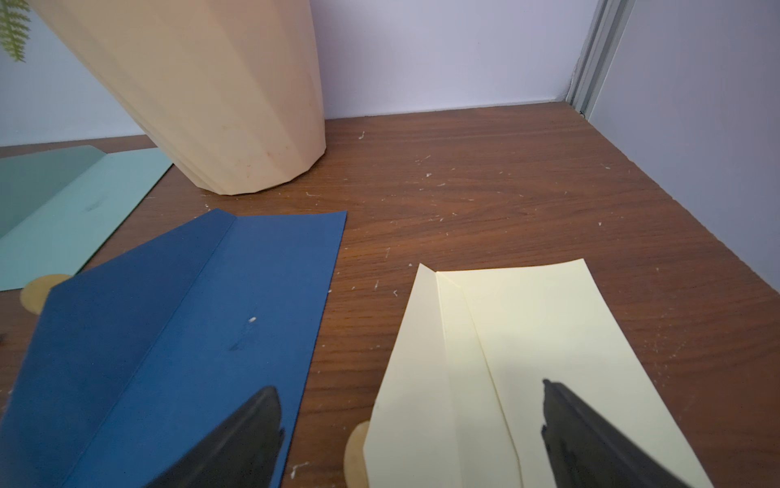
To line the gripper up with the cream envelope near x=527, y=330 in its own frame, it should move 9 cm right and 5 cm down.
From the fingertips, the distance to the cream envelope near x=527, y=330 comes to 13 cm.
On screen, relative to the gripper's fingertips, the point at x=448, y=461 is lower.
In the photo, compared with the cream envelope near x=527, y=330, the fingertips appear lower.
